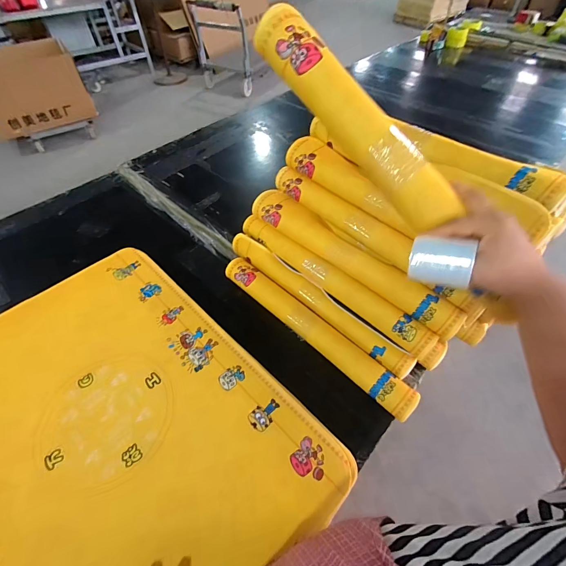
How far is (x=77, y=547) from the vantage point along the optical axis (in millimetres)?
452

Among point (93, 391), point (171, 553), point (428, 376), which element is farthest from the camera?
point (428, 376)

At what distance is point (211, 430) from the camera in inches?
21.72

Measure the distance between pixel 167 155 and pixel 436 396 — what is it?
1.528 m

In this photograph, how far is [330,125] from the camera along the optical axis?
41.2 centimetres

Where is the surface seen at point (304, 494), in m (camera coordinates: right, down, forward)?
(0.035, 0.342, 0.485)

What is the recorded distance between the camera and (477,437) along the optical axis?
1.217m

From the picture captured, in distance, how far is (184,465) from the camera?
516 millimetres

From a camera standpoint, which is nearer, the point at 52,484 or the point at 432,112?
the point at 52,484

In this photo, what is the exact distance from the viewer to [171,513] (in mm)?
476

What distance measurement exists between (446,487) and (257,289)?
48.80 inches

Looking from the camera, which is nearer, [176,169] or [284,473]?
[284,473]

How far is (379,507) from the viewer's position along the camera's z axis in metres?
1.290

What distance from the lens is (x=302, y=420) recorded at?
55.8 cm

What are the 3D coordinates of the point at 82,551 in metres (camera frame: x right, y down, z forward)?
(-0.301, 0.403, 0.449)

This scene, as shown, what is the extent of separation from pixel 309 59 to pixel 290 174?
1.081ft

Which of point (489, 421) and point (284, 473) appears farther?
point (489, 421)

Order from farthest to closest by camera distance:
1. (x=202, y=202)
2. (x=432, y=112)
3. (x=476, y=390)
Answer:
(x=432, y=112), (x=476, y=390), (x=202, y=202)

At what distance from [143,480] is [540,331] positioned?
61.4 cm

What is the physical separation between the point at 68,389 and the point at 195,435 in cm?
28.3

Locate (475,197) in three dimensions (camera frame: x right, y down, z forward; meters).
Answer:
(0.237, -0.105, 0.368)

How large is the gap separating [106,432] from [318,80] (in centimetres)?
66.9

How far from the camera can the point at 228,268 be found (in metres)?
0.746
